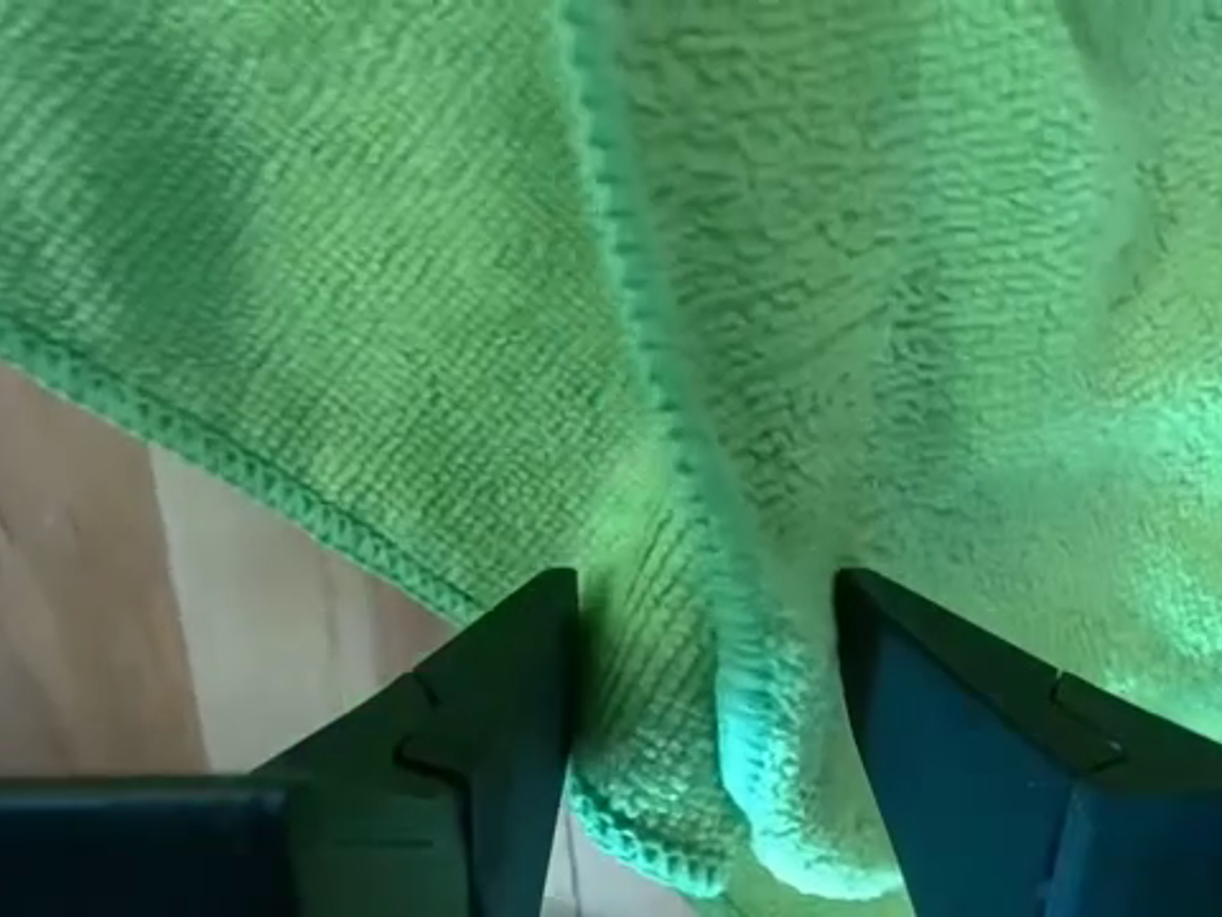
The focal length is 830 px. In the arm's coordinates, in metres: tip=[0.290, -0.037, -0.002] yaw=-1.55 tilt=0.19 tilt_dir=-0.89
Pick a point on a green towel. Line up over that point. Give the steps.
Green towel: pixel (706, 296)
Where the gripper would land: (718, 609)
Gap right in the image ~ -0.002 m
Gap up in the image ~ 0.041 m
Image right, in the arm's axes = (cos(yaw), sin(yaw)) = (cos(-1.55), sin(-1.55)) = (0.021, -1.000)
Image up, in the arm's axes = (-sin(yaw), cos(yaw)) = (1.000, 0.021)
Move = gap right * image right + gap up * image up = -0.002 * (0.021, -1.000) + 0.041 * (1.000, 0.021) = (0.041, 0.003) m
Goal = tip + move = (0.290, -0.037) + (0.041, 0.003) = (0.331, -0.034) m
Length of the move = sqrt(0.041**2 + 0.003**2) = 0.041 m
Lined up before the move (within 0.02 m)? 0.041 >= 0.02, so no
